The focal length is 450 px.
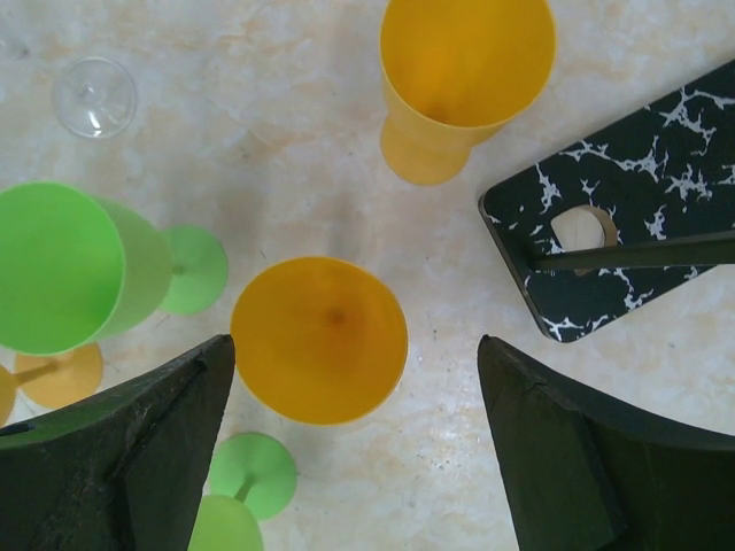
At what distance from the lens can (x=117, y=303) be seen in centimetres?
21.1

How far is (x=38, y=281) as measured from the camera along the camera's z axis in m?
0.243

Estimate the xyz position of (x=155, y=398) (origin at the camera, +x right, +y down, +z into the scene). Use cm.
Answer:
(-4.4, 2.5, 9.2)

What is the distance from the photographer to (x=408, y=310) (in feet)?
1.233

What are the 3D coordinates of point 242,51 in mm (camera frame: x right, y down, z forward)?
(-104, -191, 373)

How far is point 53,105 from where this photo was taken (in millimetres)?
375

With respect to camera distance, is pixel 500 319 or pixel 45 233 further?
pixel 500 319

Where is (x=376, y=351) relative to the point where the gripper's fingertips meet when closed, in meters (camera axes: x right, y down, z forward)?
(0.008, 0.017, 0.082)

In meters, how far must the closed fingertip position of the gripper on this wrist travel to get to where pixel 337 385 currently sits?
0.090

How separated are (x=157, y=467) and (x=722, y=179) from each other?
0.432m

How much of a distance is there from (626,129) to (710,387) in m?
0.227

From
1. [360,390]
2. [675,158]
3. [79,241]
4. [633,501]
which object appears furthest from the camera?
[675,158]

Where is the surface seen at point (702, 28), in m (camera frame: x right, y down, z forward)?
(0.277, -0.208, 0.369)

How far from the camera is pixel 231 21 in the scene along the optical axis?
37.2 centimetres

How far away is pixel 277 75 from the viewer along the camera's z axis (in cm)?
37.3

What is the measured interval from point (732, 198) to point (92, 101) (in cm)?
52.8

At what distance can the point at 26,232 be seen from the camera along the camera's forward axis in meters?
0.233

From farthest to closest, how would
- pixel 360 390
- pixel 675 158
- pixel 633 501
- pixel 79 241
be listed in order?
pixel 675 158
pixel 79 241
pixel 360 390
pixel 633 501

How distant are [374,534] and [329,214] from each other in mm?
274

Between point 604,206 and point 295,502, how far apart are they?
352 millimetres

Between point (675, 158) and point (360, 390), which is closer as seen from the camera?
point (360, 390)

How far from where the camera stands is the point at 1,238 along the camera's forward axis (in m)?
0.224

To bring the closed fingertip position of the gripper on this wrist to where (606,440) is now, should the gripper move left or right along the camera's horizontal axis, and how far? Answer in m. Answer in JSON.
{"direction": "right", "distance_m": 0.043}

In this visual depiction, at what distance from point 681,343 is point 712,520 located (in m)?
0.389

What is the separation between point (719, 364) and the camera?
374mm

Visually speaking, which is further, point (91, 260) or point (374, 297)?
point (91, 260)

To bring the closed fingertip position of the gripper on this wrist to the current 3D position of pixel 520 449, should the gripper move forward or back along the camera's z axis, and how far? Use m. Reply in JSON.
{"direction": "back", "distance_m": 0.039}
